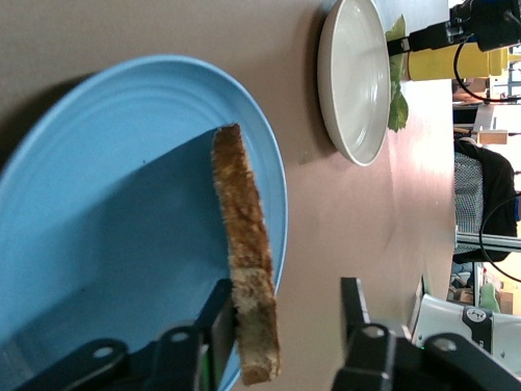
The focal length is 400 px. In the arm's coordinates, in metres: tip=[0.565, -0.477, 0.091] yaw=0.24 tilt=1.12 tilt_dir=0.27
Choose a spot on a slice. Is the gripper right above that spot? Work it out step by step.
Slice: at (244, 257)
Going straight down, the gripper lands at: (127, 267)
Gap right in the image ≈ -0.013 m (as if seen from straight overhead; perspective puts the point's pixel right of the landing spot)
Gap up in the image ≈ 0.021 m
Image right, in the arm's axes = (cos(yaw), sin(yaw)) = (cos(0.24), sin(0.24)) = (0.971, 0.238)
Image up, in the arm's axes = (-sin(yaw), cos(yaw)) = (-0.238, 0.971)
Move = gap right × image right + gap up × image up = -0.013 × (0.971, 0.238) + 0.021 × (-0.238, 0.971) = (-0.018, 0.017) m
Target = tip + move = (0.565, -0.477) + (-0.018, 0.017) = (0.547, -0.460) m
Distance to move = √((-0.018)² + 0.017²) = 0.025 m
Lined up (within 0.02 m)? 0.025 ≥ 0.02, so no
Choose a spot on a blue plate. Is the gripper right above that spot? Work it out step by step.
Blue plate: at (104, 206)
Going straight down, the gripper lands at: (127, 267)
Gap right in the image ≈ -0.012 m
Gap up in the image ≈ 0.034 m
Image right, in the arm's axes = (cos(yaw), sin(yaw)) = (cos(0.24), sin(0.24)) = (0.971, 0.238)
Image up, in the arm's axes = (-sin(yaw), cos(yaw)) = (-0.238, 0.971)
Move = gap right × image right + gap up × image up = -0.012 × (0.971, 0.238) + 0.034 × (-0.238, 0.971) = (-0.020, 0.030) m
Target = tip + move = (0.565, -0.477) + (-0.020, 0.030) = (0.545, -0.447) m
Distance to move = √((-0.020)² + 0.030²) = 0.036 m
Lined up (within 0.02 m)? 0.036 ≥ 0.02, so no
